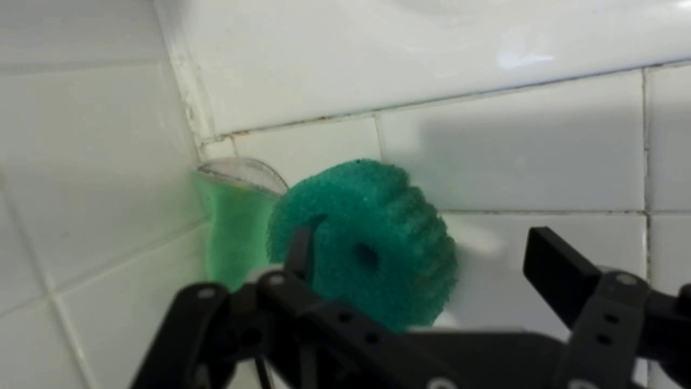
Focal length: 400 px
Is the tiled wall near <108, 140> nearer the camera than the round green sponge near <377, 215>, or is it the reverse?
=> the round green sponge
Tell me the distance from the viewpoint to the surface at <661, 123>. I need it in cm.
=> around 14.5cm
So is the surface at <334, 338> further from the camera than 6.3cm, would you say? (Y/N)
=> Y
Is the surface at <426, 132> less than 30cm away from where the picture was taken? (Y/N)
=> Y
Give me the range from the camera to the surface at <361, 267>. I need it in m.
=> around 0.182m
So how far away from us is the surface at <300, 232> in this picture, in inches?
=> around 5.8in
